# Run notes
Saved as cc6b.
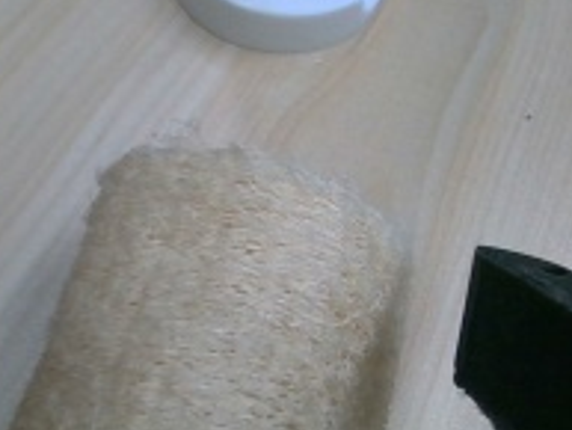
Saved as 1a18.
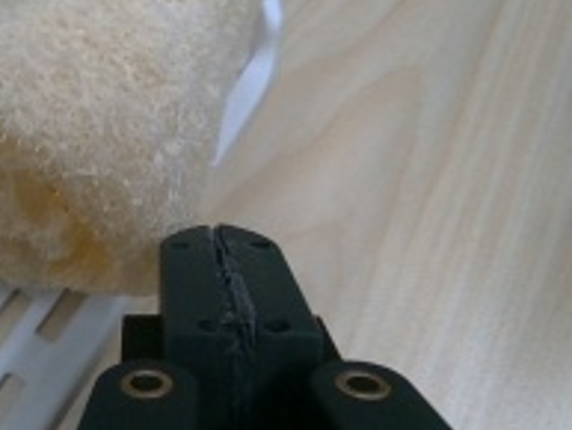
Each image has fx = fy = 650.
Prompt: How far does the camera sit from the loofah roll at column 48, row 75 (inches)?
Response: Approx. 3.6 inches.

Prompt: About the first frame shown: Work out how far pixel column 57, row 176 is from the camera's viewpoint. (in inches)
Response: Approx. 6.6 inches.

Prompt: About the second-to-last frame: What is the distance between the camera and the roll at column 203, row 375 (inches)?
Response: Approx. 3.6 inches.

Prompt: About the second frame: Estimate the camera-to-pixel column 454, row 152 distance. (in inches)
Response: Approx. 7.1 inches.

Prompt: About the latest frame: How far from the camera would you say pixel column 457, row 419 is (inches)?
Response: Approx. 5.7 inches.

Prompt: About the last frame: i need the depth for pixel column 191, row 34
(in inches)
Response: Approx. 4.4 inches.

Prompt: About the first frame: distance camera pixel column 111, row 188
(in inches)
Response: Approx. 4.4 inches.

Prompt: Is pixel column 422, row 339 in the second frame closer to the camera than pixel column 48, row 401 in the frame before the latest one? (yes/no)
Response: No.

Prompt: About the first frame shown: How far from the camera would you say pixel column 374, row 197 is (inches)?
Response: Approx. 7.0 inches.

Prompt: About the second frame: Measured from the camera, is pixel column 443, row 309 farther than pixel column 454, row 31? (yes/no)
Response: No.

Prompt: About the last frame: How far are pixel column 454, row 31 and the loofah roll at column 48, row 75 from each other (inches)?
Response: Approx. 5.5 inches.

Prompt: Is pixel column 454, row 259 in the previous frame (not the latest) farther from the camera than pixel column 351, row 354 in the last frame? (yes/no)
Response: Yes.

